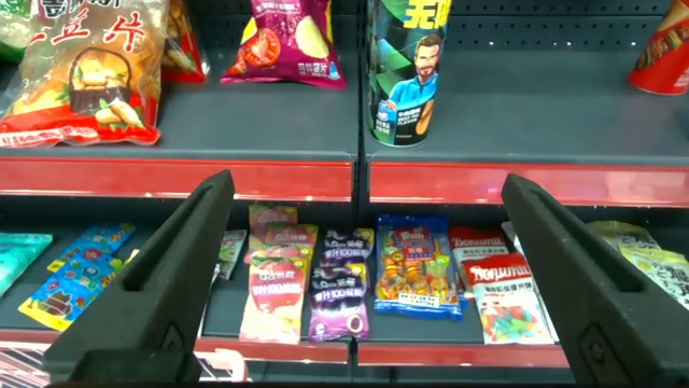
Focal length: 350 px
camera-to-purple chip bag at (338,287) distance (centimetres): 70
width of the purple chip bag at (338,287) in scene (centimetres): 10
